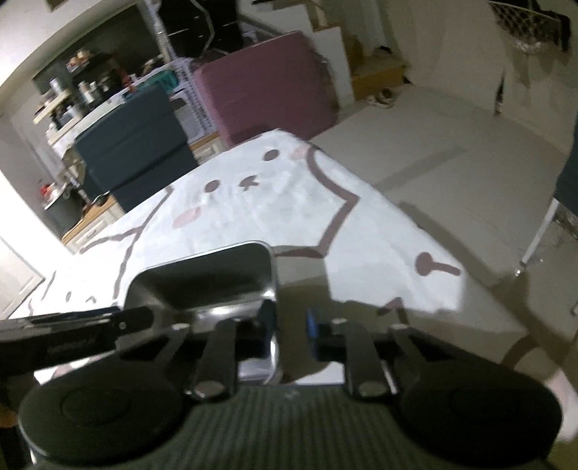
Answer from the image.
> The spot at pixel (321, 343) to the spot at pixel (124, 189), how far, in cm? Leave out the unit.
105
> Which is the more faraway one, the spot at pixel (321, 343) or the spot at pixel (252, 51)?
spot at pixel (252, 51)
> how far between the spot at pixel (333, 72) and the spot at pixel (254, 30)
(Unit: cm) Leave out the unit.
71
